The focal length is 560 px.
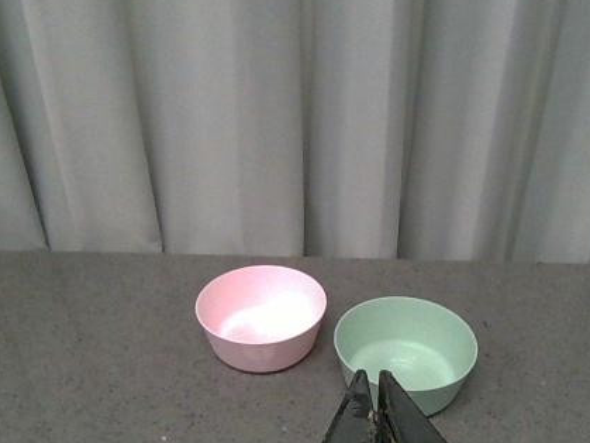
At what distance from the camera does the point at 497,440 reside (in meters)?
0.421

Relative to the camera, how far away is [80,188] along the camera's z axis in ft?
2.120

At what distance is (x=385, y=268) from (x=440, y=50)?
24.6 centimetres

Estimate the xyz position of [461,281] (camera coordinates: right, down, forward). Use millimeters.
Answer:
(188, 68, 627)

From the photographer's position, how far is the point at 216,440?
429 millimetres

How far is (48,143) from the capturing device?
637 millimetres

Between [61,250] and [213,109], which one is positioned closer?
[213,109]

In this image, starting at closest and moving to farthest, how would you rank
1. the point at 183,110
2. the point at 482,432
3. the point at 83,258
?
the point at 482,432 < the point at 183,110 < the point at 83,258

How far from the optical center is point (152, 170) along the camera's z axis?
0.656 metres

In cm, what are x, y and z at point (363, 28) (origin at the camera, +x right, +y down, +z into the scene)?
(6.7, -18.5, 55.3)

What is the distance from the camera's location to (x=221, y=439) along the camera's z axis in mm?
430

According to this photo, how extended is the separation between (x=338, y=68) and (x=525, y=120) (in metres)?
0.219

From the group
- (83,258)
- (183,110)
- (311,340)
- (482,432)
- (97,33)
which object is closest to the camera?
(482,432)

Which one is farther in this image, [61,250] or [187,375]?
[61,250]

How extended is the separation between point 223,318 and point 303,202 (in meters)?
0.184

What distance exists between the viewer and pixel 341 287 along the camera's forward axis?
2.039 feet

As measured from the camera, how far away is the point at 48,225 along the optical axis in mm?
698

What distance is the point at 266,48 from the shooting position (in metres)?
0.562

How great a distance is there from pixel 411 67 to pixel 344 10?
0.310 feet

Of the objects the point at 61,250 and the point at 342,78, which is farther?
the point at 61,250

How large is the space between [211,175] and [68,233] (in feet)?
0.673

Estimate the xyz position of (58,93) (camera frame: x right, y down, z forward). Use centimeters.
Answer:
(-23.9, -12.8, 58.2)

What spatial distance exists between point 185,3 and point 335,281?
1.062 feet
